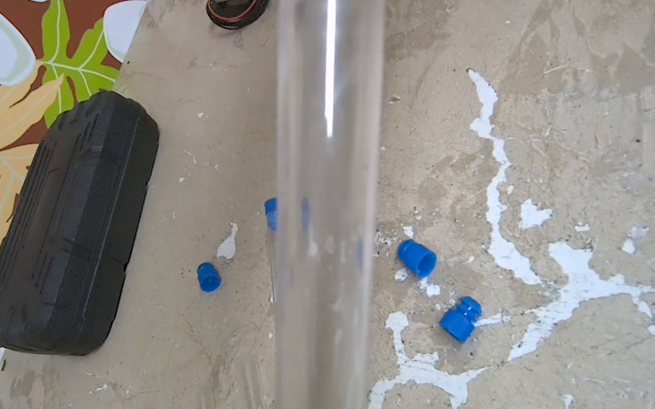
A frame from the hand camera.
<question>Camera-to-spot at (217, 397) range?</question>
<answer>about 11.5 inches</answer>
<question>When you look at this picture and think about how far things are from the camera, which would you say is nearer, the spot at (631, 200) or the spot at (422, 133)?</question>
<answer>the spot at (631, 200)</answer>
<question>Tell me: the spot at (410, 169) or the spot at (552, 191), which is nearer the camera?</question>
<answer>the spot at (552, 191)</answer>
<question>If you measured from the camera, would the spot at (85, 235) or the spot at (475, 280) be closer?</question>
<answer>the spot at (475, 280)</answer>
